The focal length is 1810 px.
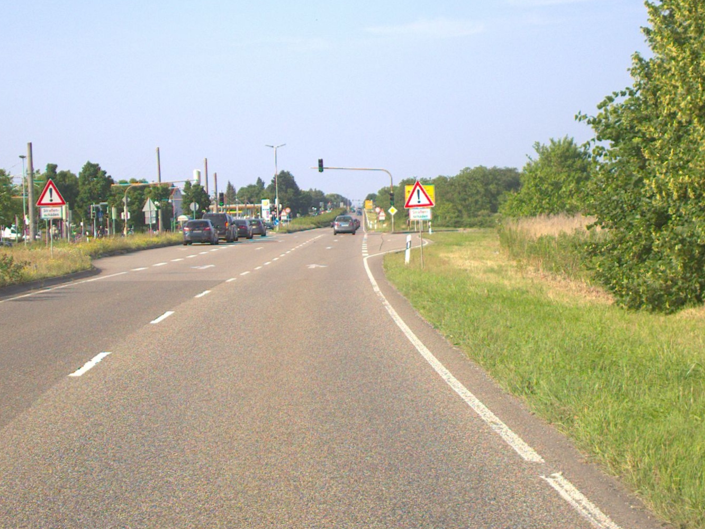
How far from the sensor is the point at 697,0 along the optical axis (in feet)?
89.8

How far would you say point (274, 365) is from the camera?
1817 cm

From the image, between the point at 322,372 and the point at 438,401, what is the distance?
265 cm

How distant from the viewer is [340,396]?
15.1 m

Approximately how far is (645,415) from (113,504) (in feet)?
13.5

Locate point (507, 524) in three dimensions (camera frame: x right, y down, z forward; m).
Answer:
(0.78, 1.29, 9.12)

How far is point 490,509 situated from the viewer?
9641mm

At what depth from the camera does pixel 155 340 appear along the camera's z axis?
2196cm

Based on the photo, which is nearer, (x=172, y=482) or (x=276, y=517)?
(x=276, y=517)

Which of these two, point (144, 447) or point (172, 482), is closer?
point (172, 482)

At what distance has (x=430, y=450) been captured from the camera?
1180 centimetres

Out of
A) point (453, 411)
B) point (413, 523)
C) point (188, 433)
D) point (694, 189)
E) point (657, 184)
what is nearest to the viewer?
point (413, 523)

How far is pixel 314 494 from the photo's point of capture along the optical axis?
9.90 metres

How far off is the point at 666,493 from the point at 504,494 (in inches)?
36.5

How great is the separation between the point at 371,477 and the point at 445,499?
100cm

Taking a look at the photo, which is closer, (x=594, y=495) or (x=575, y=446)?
(x=594, y=495)

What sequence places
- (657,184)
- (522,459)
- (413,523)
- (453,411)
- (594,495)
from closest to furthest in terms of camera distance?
(413,523) → (594,495) → (522,459) → (453,411) → (657,184)

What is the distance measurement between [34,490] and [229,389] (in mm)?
5799

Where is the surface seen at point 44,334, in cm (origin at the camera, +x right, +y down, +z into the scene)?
(-391, 89, 2289)

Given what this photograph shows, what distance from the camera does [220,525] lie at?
8829 millimetres

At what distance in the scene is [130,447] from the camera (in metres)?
11.8

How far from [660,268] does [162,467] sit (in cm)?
1691

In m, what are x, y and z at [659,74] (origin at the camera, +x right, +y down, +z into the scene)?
(4.69, -2.88, 27.88)
